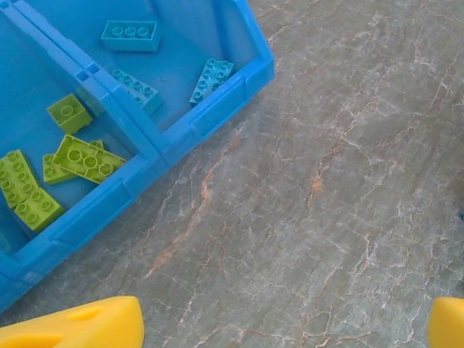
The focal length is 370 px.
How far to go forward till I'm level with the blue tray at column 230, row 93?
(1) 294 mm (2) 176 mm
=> (1) 294 mm
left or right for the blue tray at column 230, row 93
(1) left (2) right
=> (1) left
